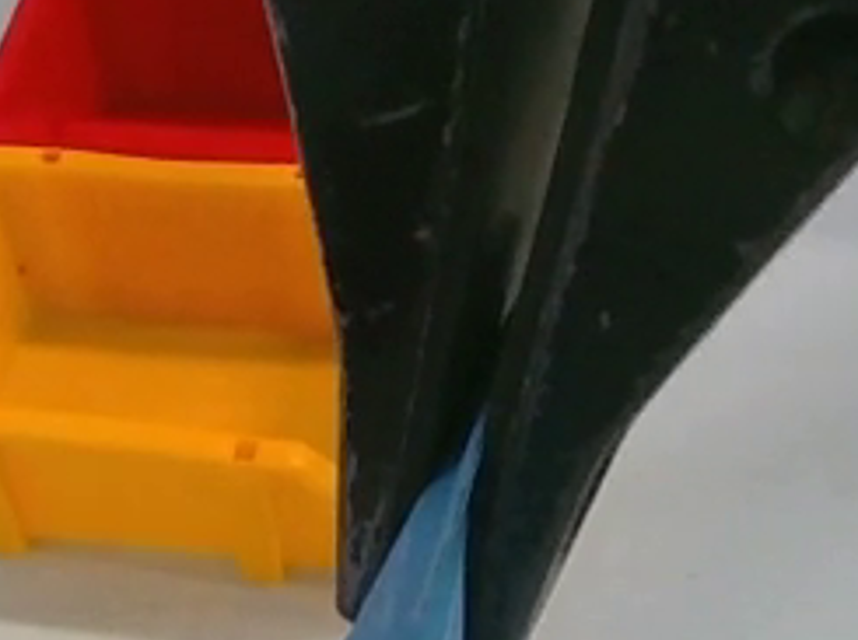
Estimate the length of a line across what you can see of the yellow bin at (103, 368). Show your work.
Real size ≈ 12.8 cm
Edge pixels: (88, 539), (115, 158)
Size in the image = √((115 − 88)² + (539 − 158)²) = 382 px
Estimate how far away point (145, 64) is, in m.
0.566
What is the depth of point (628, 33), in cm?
8.0
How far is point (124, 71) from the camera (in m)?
0.570
